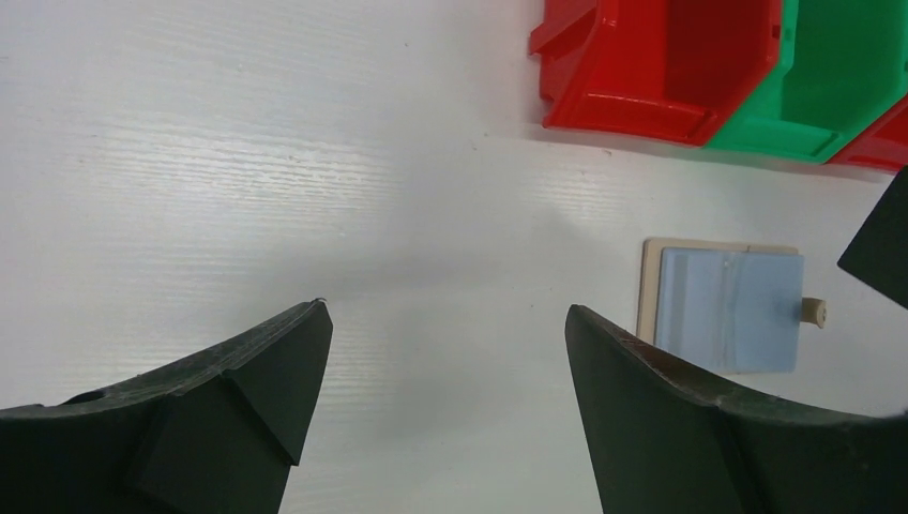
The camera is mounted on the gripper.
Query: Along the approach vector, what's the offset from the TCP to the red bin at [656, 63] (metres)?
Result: About 0.233m.
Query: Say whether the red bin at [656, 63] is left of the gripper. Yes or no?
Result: No
